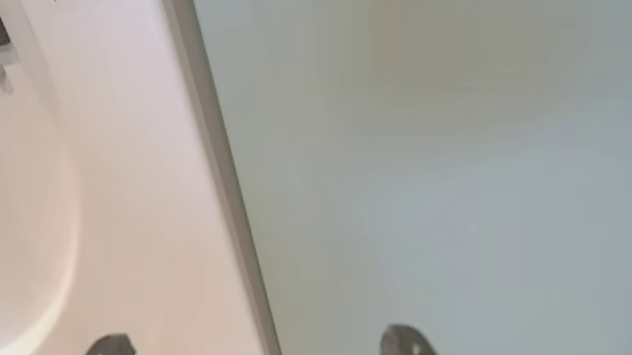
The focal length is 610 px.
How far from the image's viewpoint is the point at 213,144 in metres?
0.30

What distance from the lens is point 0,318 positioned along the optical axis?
0.40 metres

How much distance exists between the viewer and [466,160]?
292 mm

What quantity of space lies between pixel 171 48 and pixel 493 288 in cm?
20.8

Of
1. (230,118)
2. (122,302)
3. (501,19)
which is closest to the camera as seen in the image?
(501,19)

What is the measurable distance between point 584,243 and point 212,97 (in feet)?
0.66

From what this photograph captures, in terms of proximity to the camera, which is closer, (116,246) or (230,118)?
(230,118)

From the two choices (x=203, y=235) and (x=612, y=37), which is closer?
(x=612, y=37)

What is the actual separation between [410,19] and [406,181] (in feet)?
0.25

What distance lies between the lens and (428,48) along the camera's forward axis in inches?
10.52

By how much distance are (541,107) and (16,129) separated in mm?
265

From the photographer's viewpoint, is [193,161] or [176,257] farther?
[176,257]

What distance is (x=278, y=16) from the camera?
0.26 metres

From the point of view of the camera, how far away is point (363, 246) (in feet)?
1.05

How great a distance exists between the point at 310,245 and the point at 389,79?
9.9cm

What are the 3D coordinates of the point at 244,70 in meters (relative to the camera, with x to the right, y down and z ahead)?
(-0.032, -0.047, 0.276)

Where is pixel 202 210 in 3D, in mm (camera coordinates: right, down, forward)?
(-60, 18, 316)

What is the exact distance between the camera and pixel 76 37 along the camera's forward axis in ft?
0.89

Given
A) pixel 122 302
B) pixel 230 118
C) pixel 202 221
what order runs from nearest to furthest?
pixel 230 118, pixel 202 221, pixel 122 302

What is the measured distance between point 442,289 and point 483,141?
9.0 centimetres

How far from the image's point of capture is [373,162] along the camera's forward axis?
295mm

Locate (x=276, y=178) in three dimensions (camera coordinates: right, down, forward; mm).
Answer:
(-19, 2, 303)

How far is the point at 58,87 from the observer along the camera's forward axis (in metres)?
0.28
